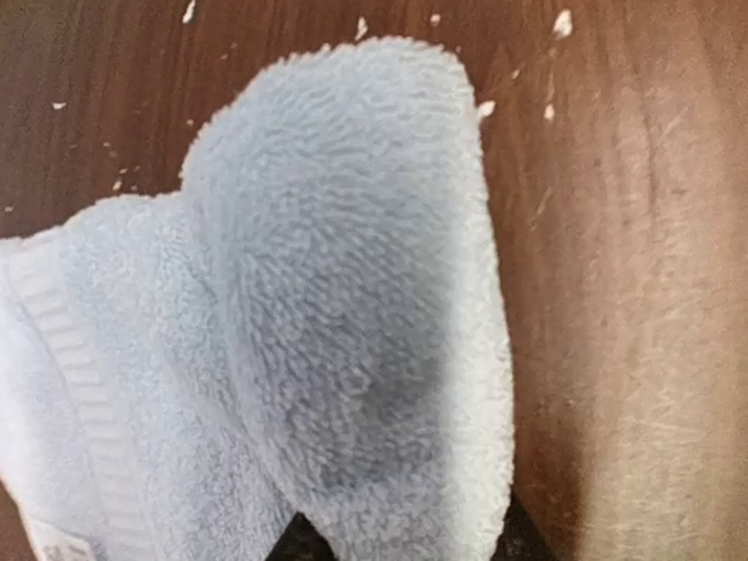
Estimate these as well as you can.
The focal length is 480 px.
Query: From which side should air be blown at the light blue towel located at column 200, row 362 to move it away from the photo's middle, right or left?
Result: right
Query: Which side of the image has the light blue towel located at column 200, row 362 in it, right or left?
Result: left
